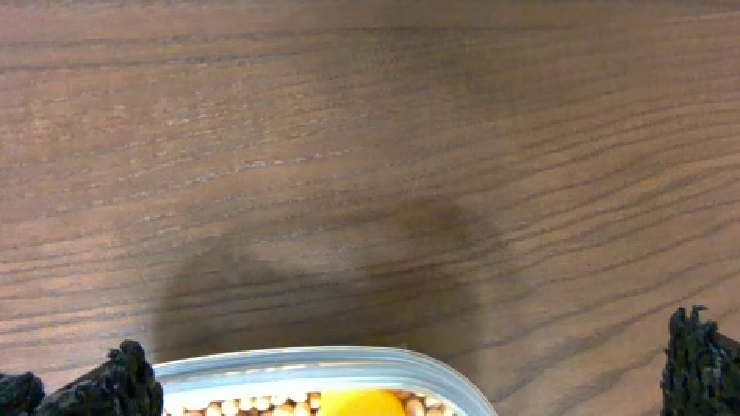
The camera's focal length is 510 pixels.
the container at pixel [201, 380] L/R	left
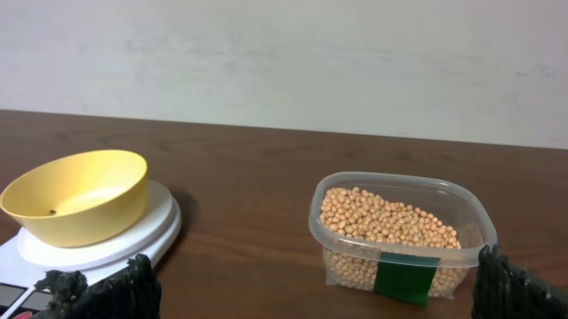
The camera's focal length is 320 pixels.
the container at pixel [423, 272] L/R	right
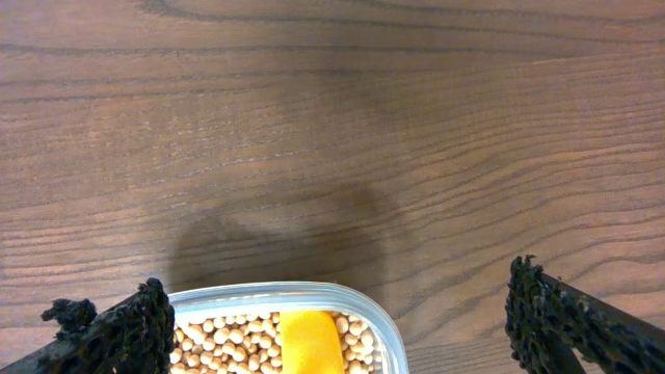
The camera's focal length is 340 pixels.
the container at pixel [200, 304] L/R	left
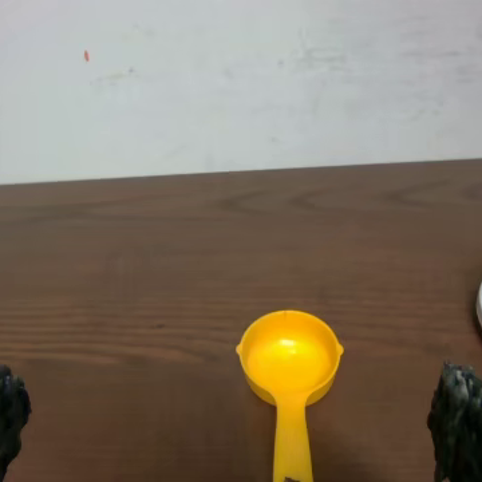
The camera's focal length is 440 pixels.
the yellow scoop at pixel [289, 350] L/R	right
